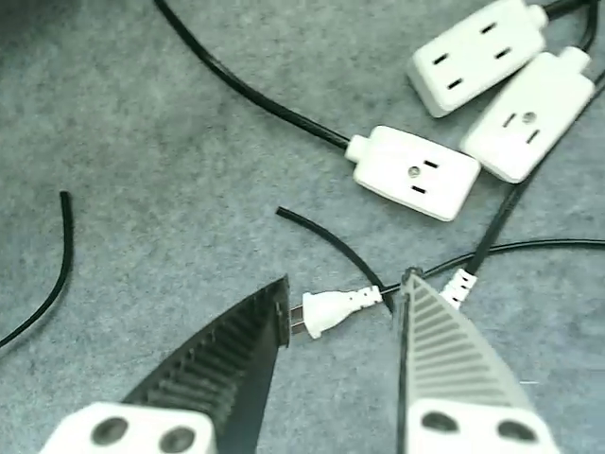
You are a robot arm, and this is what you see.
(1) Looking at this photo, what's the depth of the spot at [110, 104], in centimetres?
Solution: 23
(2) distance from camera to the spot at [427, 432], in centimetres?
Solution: 7
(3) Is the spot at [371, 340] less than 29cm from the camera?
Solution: Yep
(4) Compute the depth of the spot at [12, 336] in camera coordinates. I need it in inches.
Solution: 10
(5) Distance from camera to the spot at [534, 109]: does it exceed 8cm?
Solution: Yep
